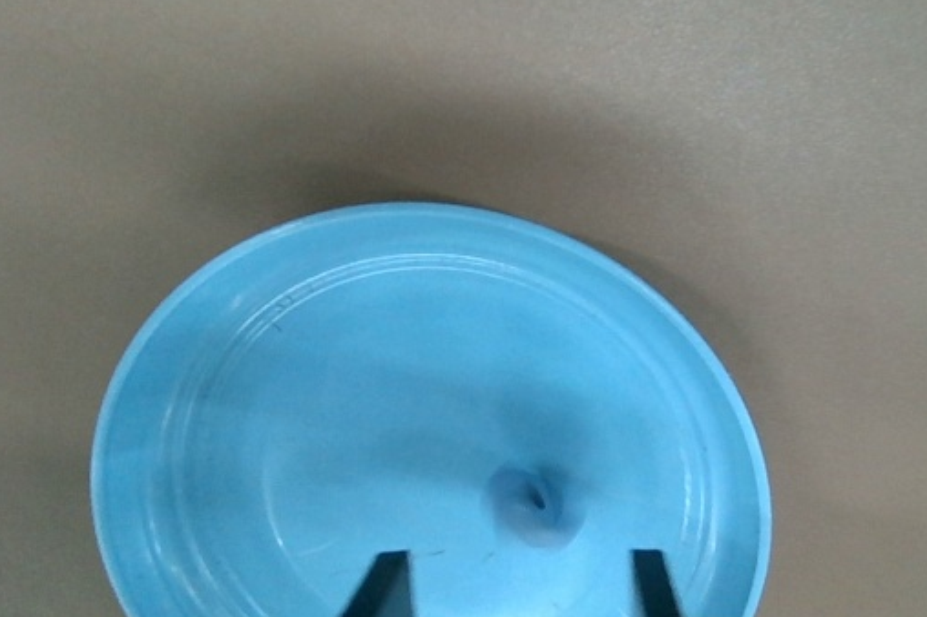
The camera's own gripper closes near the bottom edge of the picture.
> Please estimate how far the small blue letter located at (533, 502) lies ahead of the gripper tips along its pointing axis.
A: 16.0 cm
B: 9.7 cm
C: 5.9 cm
C: 5.9 cm
> Is the small blue letter located at (533, 502) left or right of the gripper, and by how much?
0.1 cm right
